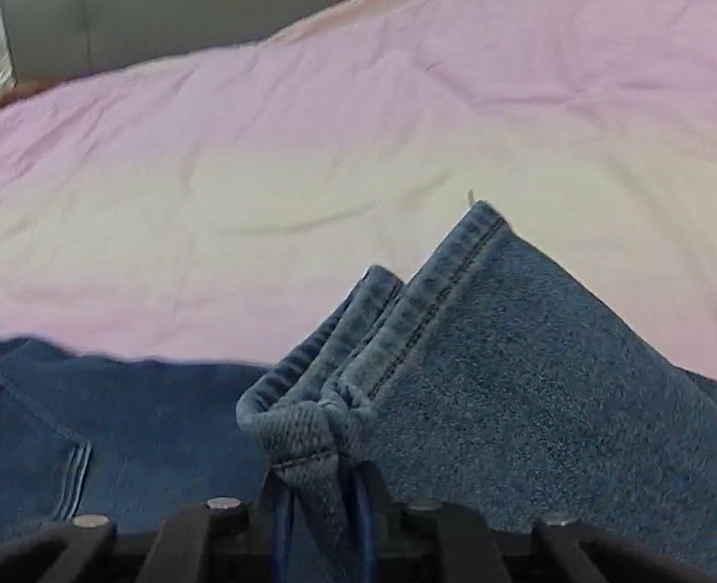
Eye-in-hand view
The point at [379, 229] is how far from the camera?
0.508 m

Is the bed cover near [412, 109] more than 0.3 m from where the picture was taken? True or false?
true

